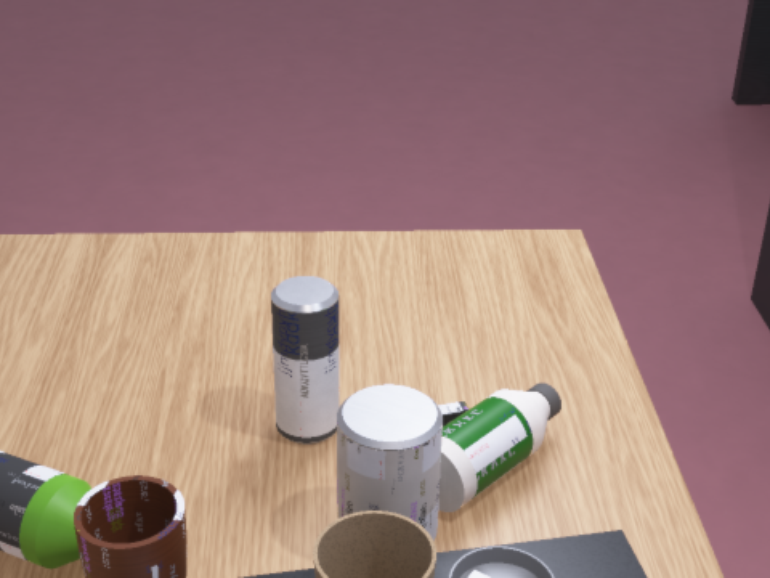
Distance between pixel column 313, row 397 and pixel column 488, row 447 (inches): 5.8
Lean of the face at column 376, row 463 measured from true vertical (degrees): 0
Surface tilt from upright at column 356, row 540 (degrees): 3
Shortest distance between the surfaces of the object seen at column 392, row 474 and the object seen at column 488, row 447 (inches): 0.3
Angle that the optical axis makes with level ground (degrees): 31
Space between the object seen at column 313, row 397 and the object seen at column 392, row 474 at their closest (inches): 3.1
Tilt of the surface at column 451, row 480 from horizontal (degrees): 89
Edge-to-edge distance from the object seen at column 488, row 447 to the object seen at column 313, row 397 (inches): 3.4
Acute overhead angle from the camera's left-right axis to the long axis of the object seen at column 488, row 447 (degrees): 47
